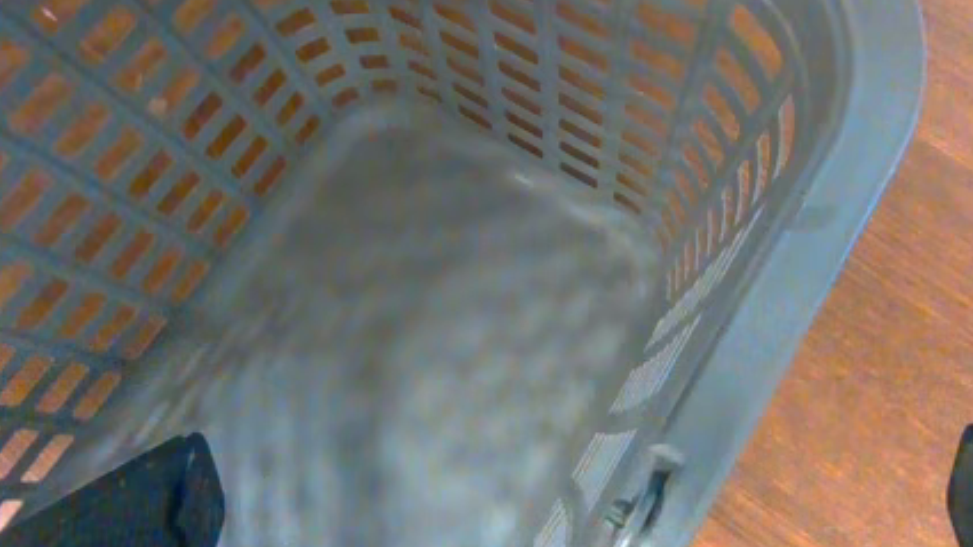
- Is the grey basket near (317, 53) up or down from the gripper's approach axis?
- Down.
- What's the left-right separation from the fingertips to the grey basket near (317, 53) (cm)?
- 15.8 centimetres left.
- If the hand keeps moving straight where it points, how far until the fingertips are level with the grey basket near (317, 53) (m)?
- 0.350 metres.
